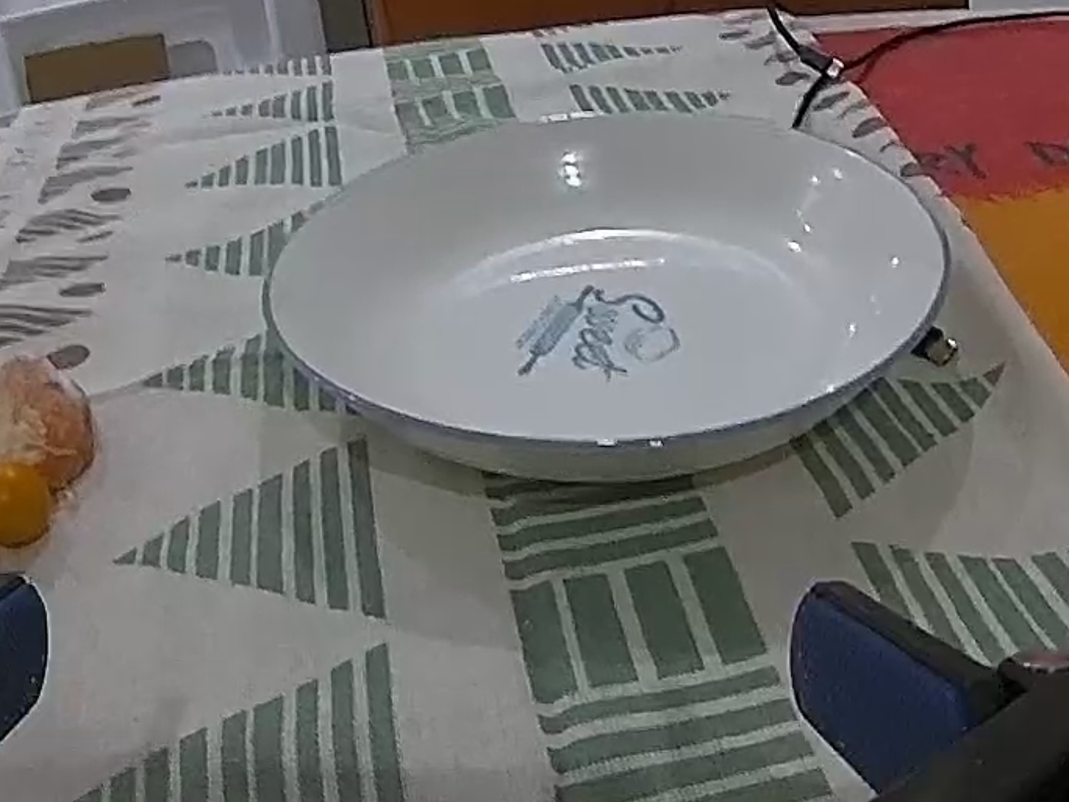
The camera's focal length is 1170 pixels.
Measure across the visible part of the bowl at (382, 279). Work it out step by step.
Actual size ≈ 20.0 cm
Edge pixels: (264, 312), (945, 285)
Size in pixels = sqrt((945 - 264)^2 + (312 - 285)^2) = 682 px
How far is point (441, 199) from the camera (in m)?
0.425
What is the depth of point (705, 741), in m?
0.233
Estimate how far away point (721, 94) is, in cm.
54.6
